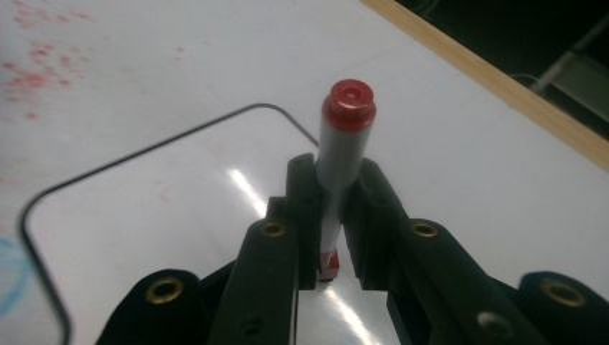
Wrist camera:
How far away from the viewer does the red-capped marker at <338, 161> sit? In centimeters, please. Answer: Its depth is about 8.2cm.
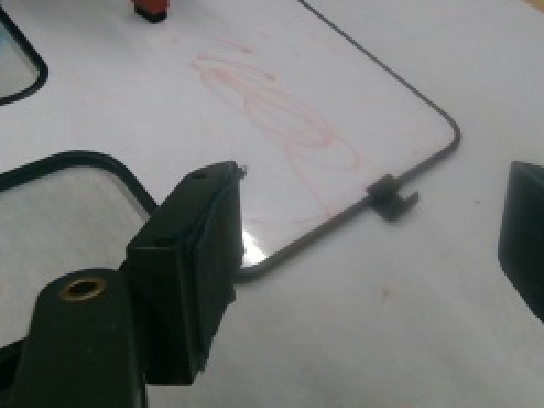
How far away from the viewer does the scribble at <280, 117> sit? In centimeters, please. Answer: Its depth is about 22.7cm.
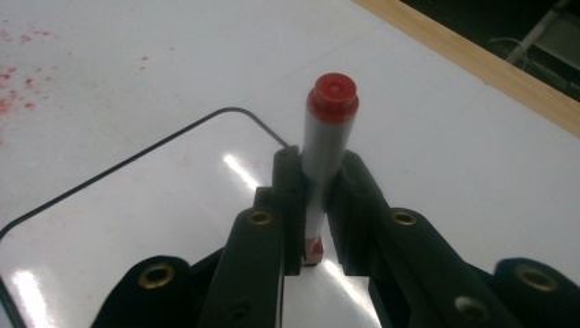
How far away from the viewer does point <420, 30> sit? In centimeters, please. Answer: Its depth is about 34.2cm.
